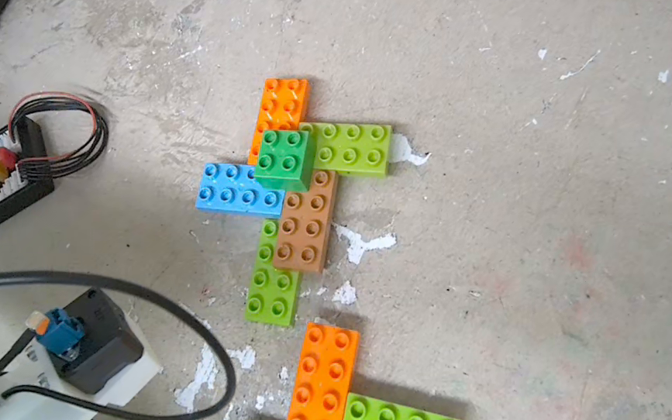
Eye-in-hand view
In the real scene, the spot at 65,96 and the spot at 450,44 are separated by 305 millimeters, point to point.
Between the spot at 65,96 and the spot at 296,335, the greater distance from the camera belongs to the spot at 65,96.
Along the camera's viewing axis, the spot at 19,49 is 475 millimeters out.
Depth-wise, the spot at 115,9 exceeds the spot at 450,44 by 87 millimeters.
